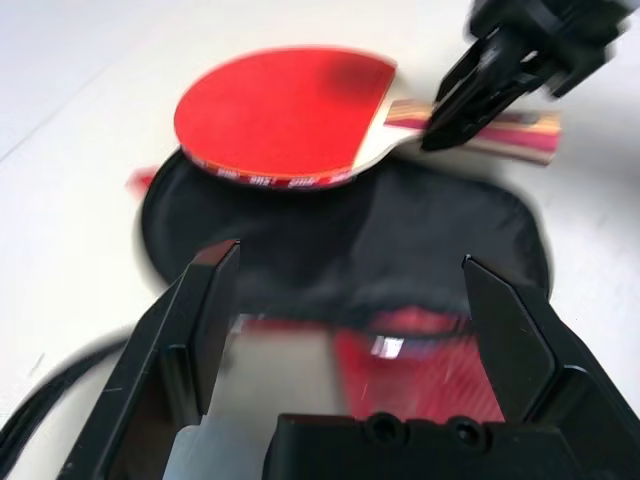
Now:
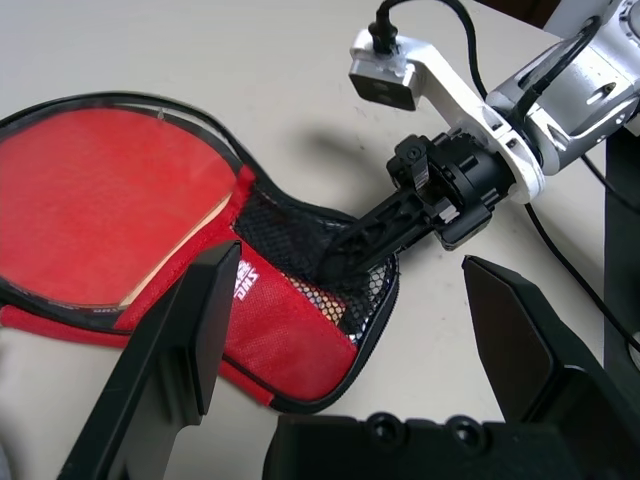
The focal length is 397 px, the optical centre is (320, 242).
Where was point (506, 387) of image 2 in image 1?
on the gripper
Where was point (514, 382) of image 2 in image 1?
on the gripper
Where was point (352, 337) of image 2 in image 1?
hidden
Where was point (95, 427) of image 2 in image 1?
on the gripper
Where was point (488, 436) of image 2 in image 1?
on the gripper
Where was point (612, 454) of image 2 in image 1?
on the gripper
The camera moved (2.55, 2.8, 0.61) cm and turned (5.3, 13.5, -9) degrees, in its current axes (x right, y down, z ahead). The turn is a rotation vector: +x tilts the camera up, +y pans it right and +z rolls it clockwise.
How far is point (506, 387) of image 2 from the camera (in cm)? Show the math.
Match in image 1: it moves with the camera, so can't triangulate
Depth ≈ 9.9 cm
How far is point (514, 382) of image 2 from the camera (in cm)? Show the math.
Match in image 1: it moves with the camera, so can't triangulate
Depth ≈ 9.5 cm
